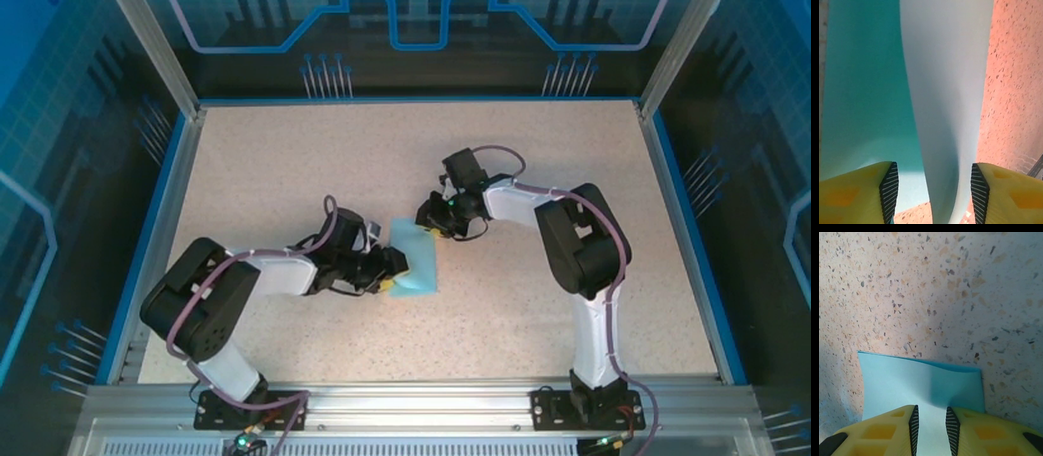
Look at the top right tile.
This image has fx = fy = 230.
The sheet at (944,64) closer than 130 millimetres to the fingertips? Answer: Yes.
